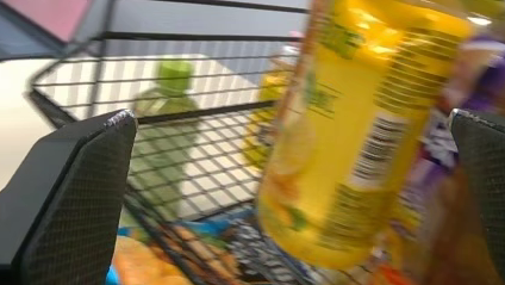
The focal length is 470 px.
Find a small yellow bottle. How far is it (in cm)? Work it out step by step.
Location: (394, 28)
Endpoints: (313, 55), (431, 108)
Span in the image = sqrt((431 - 313)^2 + (108 - 55)^2) = 129 px
True span: about 5.1 cm
Depth = focal length * true span / span in the image = 470 * 5.1 / 129 = 18.6 cm
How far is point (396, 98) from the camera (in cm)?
17.0
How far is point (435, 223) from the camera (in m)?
0.16
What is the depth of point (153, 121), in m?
0.30
